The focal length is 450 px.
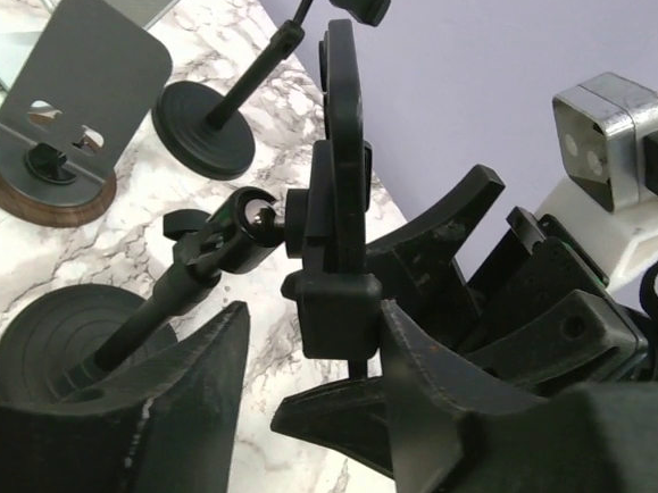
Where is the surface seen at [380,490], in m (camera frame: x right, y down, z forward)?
(0.049, 0.231, 0.415)

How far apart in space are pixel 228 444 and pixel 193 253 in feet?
0.29

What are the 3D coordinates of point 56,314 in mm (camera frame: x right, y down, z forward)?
(-172, 43, 279)

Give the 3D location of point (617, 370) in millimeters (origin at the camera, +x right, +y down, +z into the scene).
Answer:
(90, 39, 136)

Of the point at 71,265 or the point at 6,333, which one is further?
the point at 71,265

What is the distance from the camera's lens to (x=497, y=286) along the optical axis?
21.7cm

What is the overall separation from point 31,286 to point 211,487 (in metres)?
0.25

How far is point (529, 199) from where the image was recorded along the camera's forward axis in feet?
2.07

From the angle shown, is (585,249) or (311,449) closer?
(585,249)

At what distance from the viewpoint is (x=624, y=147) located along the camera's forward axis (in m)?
0.15

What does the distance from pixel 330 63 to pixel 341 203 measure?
0.120 feet

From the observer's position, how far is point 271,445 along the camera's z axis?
356mm

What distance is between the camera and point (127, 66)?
10.89 inches

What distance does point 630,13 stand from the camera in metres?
0.51

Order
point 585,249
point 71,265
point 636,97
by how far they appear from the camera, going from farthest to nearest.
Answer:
point 71,265, point 585,249, point 636,97

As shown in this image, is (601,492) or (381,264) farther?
(381,264)

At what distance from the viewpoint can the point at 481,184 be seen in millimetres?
213

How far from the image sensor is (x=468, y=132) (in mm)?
637

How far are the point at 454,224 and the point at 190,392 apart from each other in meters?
0.17

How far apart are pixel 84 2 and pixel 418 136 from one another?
498 millimetres

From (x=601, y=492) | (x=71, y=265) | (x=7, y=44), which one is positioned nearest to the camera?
(x=601, y=492)

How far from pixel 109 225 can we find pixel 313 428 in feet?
0.84

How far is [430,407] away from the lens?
70 millimetres
